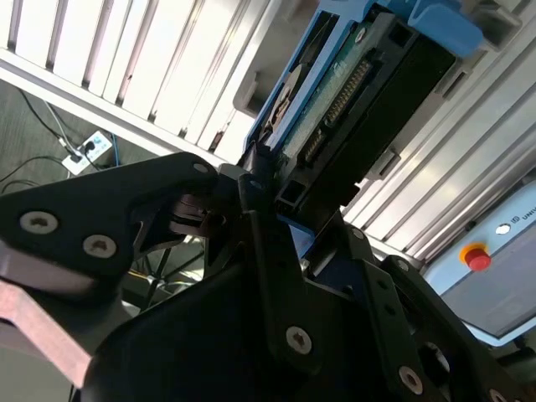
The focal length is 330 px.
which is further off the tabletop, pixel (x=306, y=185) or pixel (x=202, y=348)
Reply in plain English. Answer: Of pixel (x=306, y=185) and pixel (x=202, y=348), pixel (x=202, y=348) is higher.
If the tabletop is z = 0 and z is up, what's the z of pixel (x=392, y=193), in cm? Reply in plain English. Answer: Pixel (x=392, y=193) is 0.0 cm above the tabletop.
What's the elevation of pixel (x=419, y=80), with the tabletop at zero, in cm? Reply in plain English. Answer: Relative to the tabletop, the height of pixel (x=419, y=80) is 28.4 cm.
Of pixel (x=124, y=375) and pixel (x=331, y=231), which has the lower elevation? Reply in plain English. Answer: Of pixel (x=124, y=375) and pixel (x=331, y=231), pixel (x=331, y=231) is lower.
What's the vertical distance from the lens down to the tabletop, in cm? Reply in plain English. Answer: The camera is 38.6 cm above the tabletop.
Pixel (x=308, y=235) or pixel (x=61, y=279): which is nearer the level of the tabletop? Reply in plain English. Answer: Of pixel (x=308, y=235) and pixel (x=61, y=279), pixel (x=308, y=235) is lower.
